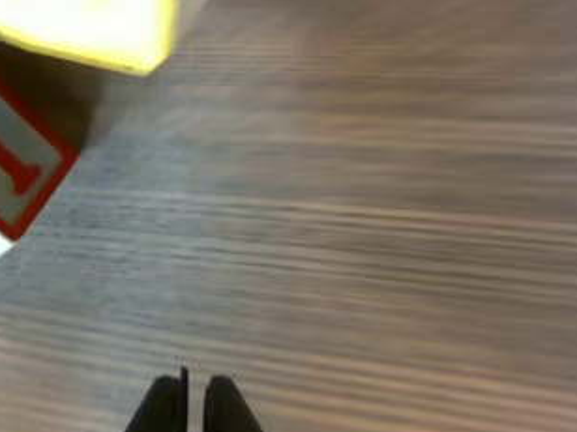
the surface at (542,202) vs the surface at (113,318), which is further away the surface at (113,318)
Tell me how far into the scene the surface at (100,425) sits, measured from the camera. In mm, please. approx. 191 millimeters
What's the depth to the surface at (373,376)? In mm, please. approx. 154 millimeters
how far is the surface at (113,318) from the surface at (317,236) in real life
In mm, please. approx. 63 millimeters
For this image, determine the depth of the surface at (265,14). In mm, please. approx. 100 millimeters
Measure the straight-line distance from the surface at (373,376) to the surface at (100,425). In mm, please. approx. 92 millimeters
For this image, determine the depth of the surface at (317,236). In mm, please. approx. 129 millimeters
